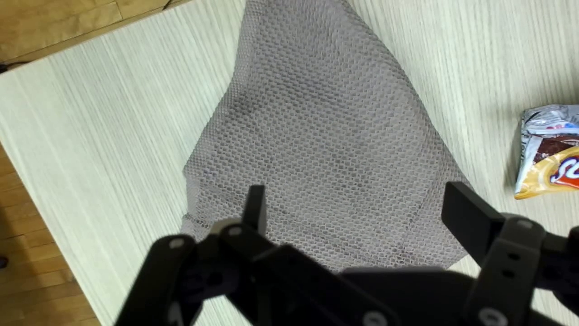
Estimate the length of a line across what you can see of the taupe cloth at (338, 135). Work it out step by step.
Actual span ~ 23.0 cm
Edges: (201, 135), (438, 135)
Apparent span = 438 - 201 = 237 px
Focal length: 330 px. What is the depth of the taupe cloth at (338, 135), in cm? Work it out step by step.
Distance = focal length * actual span / apparent span = 330 * 23.0 / 237 = 32.0 cm
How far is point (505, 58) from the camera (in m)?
0.291
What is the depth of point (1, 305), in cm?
132.7
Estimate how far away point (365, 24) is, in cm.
29.4
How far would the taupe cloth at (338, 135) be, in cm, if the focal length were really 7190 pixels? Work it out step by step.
Distance = focal length * actual span / apparent span = 7190 * 23.0 / 237 = 697.8 cm
